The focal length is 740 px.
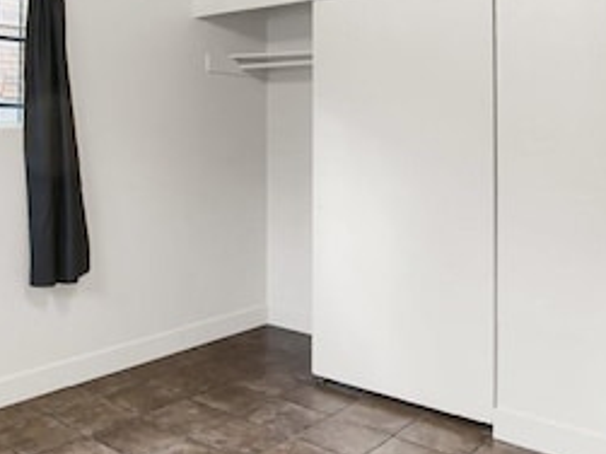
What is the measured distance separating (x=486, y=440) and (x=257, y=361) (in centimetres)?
145

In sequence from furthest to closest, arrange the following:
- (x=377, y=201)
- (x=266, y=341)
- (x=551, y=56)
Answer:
1. (x=266, y=341)
2. (x=377, y=201)
3. (x=551, y=56)

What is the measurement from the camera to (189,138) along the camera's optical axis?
4.65 meters

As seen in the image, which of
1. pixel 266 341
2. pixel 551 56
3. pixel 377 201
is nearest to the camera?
pixel 551 56

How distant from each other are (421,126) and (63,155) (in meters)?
1.83

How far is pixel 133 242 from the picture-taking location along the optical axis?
435 centimetres

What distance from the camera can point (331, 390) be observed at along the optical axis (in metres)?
4.25

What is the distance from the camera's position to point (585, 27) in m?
3.31

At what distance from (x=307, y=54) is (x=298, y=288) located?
5.43 feet

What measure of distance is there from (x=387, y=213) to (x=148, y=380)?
1.61 metres

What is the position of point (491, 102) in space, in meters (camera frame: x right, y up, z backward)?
(0.85, 0.59, -3.63)

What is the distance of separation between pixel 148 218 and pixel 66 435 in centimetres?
143

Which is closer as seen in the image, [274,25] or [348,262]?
[348,262]

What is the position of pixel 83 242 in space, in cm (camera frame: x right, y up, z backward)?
(-118, -9, -388)

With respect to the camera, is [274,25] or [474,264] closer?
[474,264]

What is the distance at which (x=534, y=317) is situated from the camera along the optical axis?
3.60 metres

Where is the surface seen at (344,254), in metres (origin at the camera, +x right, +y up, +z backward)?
(0.20, -0.14, -4.18)

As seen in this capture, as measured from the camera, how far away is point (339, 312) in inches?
167

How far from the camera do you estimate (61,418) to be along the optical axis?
362 cm

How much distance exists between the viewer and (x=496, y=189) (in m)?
3.66

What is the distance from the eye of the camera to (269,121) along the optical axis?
17.3ft

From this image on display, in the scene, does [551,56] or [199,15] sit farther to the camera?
[199,15]

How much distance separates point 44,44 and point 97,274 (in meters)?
1.33
